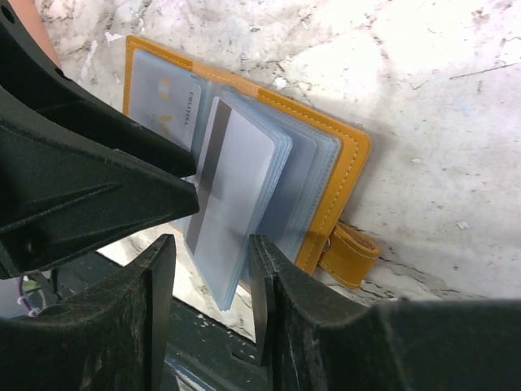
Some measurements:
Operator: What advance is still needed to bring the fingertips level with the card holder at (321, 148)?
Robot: 0.023 meters
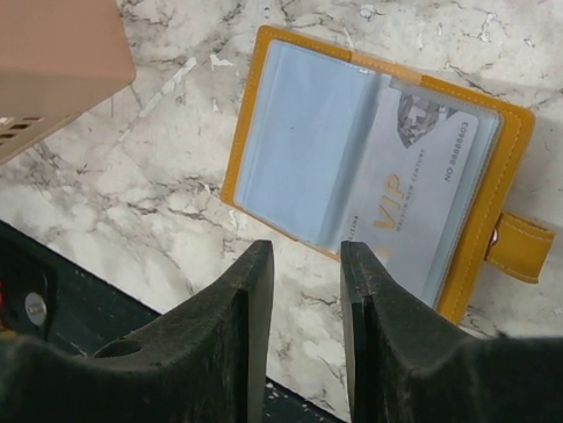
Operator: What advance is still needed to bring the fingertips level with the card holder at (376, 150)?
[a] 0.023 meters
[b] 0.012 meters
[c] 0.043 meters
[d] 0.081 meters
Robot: [d]
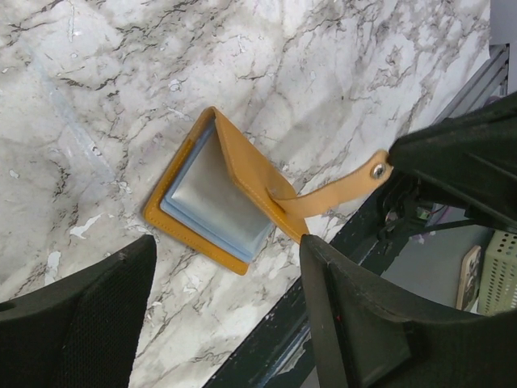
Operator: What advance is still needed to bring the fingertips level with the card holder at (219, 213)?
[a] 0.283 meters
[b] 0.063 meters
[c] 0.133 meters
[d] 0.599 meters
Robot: [b]
